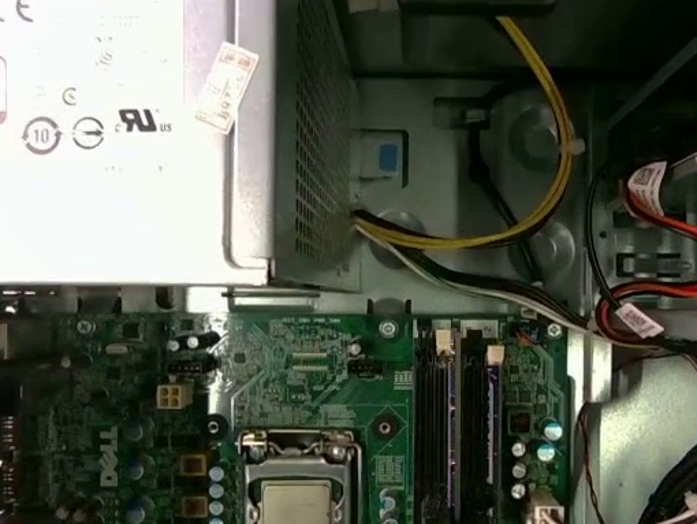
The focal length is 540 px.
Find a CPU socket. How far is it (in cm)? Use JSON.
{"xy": [301, 471], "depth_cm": 23.2}
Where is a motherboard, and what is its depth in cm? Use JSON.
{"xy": [207, 453], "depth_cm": 23.2}
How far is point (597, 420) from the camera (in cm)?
25.2
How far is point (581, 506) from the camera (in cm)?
24.7
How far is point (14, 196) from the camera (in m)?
0.095
